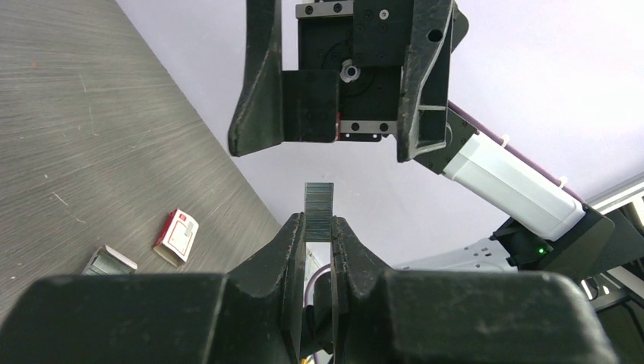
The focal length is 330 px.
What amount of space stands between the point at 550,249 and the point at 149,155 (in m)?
0.521

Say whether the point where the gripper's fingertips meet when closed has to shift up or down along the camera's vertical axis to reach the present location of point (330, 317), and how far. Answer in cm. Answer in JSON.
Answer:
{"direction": "down", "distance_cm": 14.8}

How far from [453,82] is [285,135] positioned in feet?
1.656

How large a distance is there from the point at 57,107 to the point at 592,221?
0.598 m

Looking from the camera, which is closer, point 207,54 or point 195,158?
point 195,158

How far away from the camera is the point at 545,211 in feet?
1.180

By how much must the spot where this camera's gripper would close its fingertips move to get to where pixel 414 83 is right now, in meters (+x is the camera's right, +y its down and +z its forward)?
(0.047, -0.067, 0.009)

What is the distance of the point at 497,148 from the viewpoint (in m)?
0.321

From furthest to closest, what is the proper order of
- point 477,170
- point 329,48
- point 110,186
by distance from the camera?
1. point 110,186
2. point 477,170
3. point 329,48

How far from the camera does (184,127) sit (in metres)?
0.577

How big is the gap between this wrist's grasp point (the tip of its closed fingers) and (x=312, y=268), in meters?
0.616

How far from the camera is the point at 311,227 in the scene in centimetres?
14.4

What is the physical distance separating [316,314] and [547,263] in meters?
0.283

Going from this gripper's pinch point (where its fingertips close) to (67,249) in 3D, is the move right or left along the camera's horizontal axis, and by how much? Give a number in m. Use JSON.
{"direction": "left", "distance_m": 0.219}

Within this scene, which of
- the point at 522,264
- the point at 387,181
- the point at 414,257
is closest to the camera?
the point at 522,264

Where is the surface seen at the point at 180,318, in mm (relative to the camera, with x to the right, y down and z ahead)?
(-13, 13, 31)

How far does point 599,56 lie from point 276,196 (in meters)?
0.675

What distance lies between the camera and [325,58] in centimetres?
23.0

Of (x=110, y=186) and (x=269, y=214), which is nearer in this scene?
(x=110, y=186)

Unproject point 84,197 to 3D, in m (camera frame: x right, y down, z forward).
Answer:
(-0.237, 0.013, 0.325)

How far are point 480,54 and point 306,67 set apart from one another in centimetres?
50.5

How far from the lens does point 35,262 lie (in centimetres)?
25.6

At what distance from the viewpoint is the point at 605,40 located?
1.916 feet

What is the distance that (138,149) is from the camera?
1.428ft

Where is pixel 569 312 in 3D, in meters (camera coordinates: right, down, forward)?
(0.024, 0.012, 0.031)

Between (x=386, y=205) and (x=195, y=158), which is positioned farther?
(x=386, y=205)

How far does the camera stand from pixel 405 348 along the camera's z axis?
31 mm
